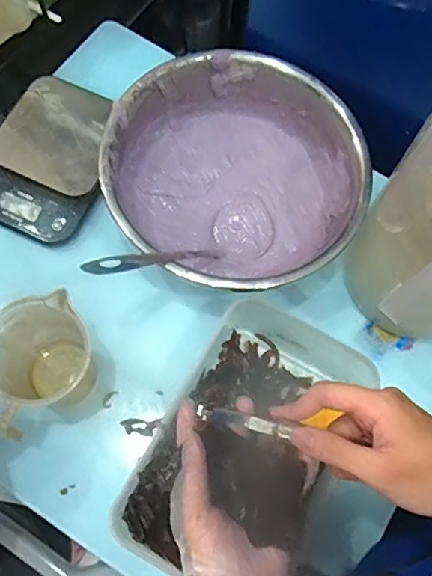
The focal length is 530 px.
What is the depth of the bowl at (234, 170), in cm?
58.8
